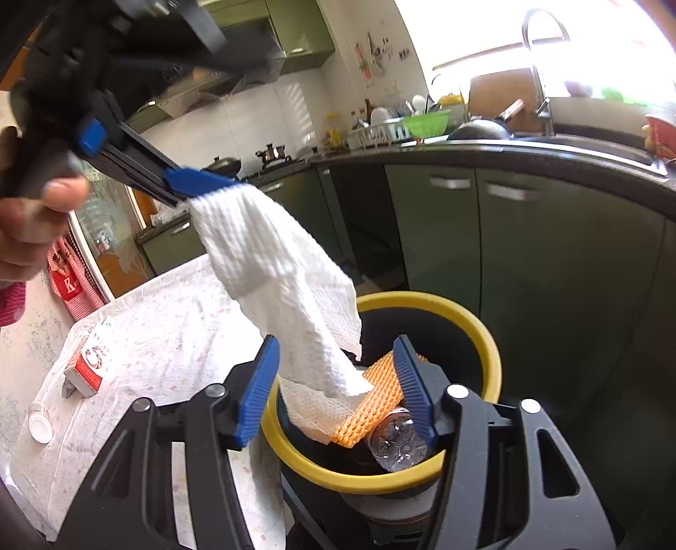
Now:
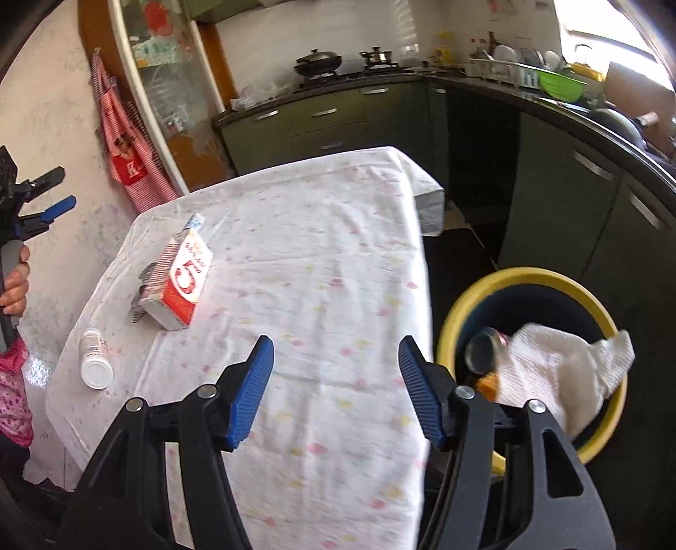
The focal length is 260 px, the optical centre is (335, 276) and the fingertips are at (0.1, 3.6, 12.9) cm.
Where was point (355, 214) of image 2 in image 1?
[205, 298]
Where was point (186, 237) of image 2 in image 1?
[94, 329]
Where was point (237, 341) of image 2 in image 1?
[120, 394]
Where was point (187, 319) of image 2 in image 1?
[97, 388]
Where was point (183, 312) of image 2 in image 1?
[94, 382]
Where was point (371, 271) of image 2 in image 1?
[201, 334]
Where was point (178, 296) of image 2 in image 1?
[88, 368]
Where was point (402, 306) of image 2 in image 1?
[211, 352]
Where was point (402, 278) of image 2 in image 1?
[217, 333]
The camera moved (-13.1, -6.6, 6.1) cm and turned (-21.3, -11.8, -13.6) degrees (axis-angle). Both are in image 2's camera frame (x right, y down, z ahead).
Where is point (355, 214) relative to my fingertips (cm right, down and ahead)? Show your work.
In image 1: (205, 298)
Lens distortion: too large to triangulate
Estimated depth: about 30.8 cm
Right of the camera: about 2.4 cm
Down from the camera: about -7.6 cm
Offset = (right, down, depth) - fingertips = (2.4, -7.6, 30.8) - (0.1, 3.6, 12.9) = (2.3, -11.2, 17.9) cm
If I closed now, would that point be between the fingertips? no
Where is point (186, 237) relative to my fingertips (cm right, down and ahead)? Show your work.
In image 1: (94, 329)
Lens distortion: too large to triangulate
Estimated depth: about 26.3 cm
Right of the camera: about -17.2 cm
Down from the camera: about -4.5 cm
Offset = (right, down, depth) - fingertips = (-17.2, -4.5, 26.3) - (0.1, 3.6, 12.9) = (-17.3, -8.1, 13.4) cm
If I closed now, would that point be between the fingertips? no
